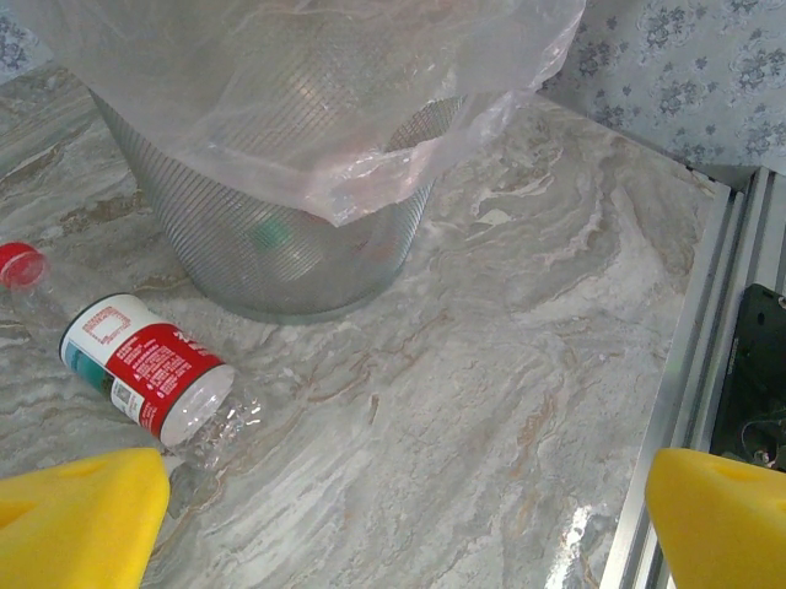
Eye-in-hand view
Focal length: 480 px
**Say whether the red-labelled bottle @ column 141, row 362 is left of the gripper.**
Yep

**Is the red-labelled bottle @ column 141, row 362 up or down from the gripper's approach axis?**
Down

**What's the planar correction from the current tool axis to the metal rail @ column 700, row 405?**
Right 25.7 centimetres; down 19.3 centimetres

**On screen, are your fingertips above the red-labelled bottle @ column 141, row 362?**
Nope

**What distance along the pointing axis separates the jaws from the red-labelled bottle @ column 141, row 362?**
17.8 centimetres

